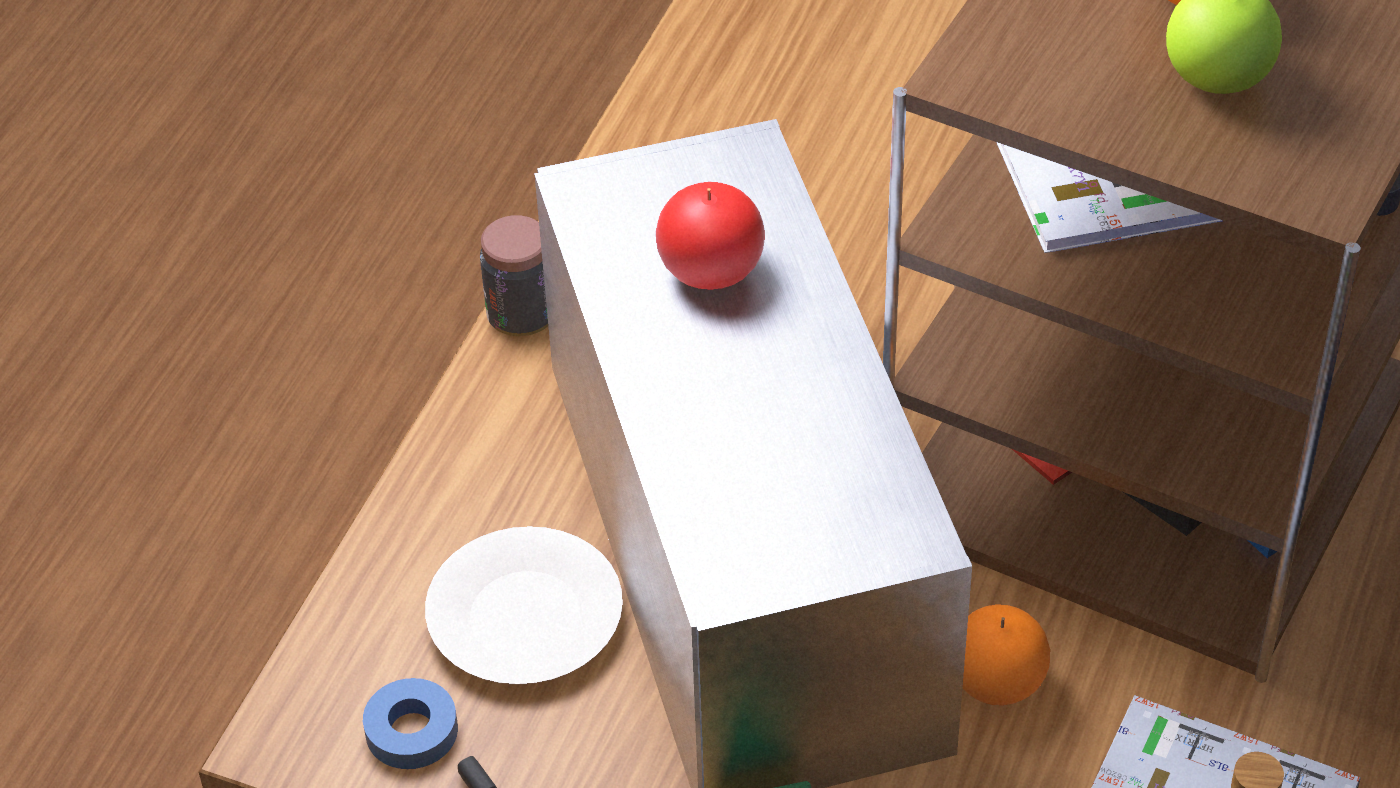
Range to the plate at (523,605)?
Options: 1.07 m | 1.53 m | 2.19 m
2.19 m
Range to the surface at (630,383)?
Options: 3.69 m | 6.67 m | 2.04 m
2.04 m
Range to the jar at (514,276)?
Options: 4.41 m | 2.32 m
2.32 m
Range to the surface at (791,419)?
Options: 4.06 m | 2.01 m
2.01 m
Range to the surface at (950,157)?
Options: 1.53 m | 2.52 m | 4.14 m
2.52 m
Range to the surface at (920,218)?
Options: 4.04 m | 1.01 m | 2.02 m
2.02 m
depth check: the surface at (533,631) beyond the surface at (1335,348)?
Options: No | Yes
Yes
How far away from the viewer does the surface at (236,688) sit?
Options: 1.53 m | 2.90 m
2.90 m
